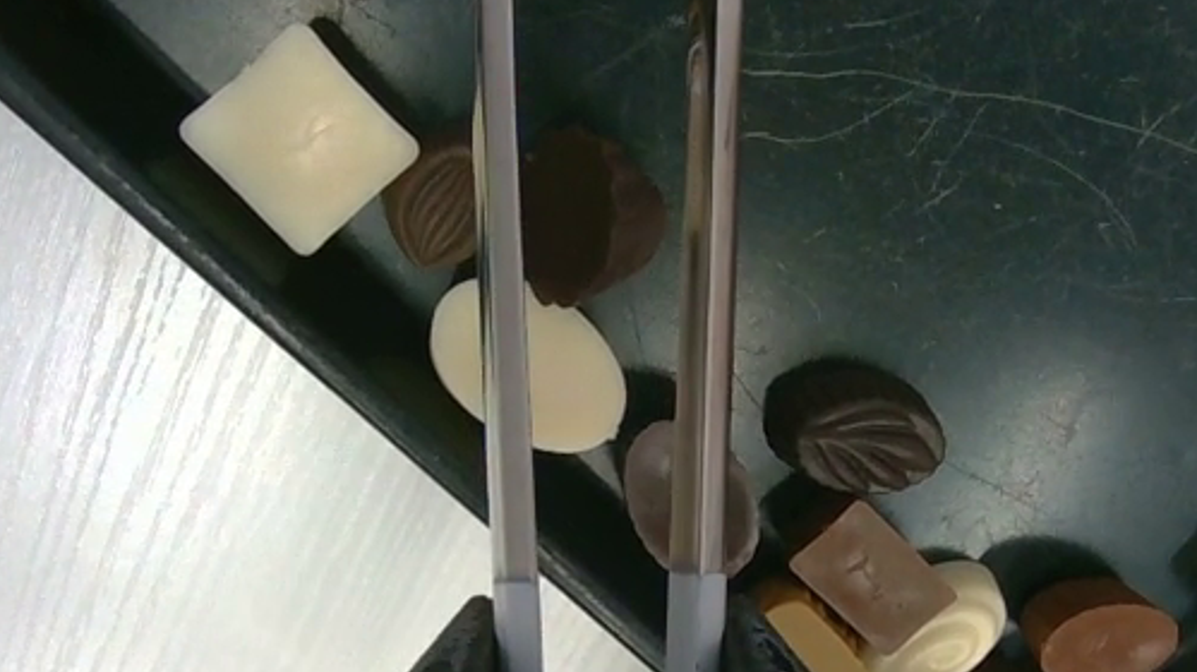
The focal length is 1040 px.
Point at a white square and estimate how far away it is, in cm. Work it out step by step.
Position in the image: (296, 138)
Edge pixels: (241, 195), (359, 86)
Size in pixels = sqrt((359 - 241)^2 + (195 - 86)^2) = 161 px
Real size: about 2.6 cm
Distance from the camera = focal length * real size / size in pixels = 1040 * 2.6 / 161 = 16.8 cm
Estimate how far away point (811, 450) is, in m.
0.207
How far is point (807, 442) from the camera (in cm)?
20.6
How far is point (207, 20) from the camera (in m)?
0.169
